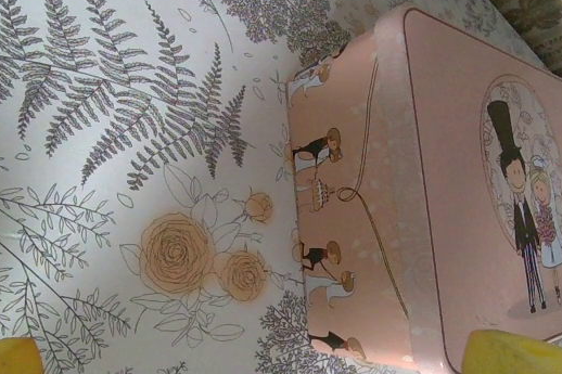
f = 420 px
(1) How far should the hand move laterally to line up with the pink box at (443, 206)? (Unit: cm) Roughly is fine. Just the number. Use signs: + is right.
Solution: 9
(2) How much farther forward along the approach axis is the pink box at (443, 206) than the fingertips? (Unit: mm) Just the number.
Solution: 105
